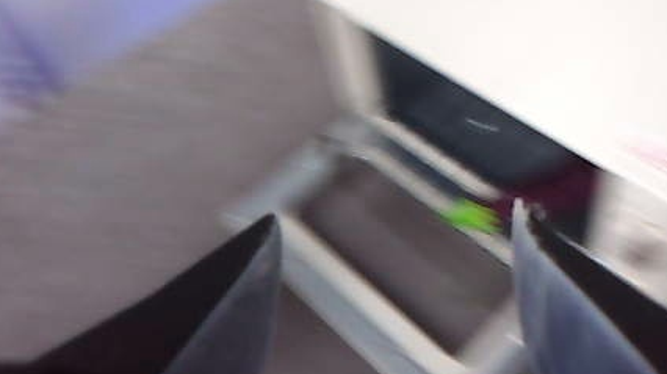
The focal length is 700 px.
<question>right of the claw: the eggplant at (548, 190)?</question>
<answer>Yes.</answer>
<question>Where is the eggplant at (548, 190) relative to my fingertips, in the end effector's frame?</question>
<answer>Right 0.111 metres, down 0.187 metres and forward 0.354 metres.</answer>
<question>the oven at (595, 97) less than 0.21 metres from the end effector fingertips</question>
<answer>No.</answer>
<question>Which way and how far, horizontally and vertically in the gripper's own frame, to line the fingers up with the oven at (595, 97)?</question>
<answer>Right 0.129 metres and down 0.099 metres.</answer>
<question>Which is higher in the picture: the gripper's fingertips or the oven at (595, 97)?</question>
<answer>The oven at (595, 97).</answer>
